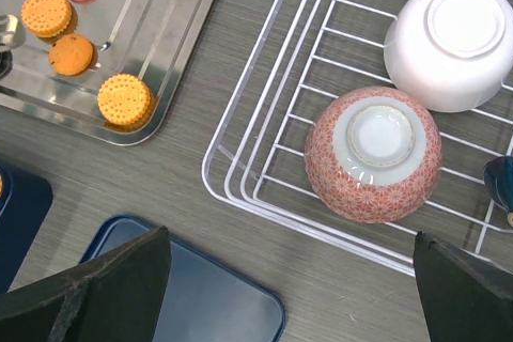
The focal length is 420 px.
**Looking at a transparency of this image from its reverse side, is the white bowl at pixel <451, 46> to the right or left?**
left

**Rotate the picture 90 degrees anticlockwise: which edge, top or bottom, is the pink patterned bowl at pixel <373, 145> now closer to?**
top

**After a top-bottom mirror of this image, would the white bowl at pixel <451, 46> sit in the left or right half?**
right

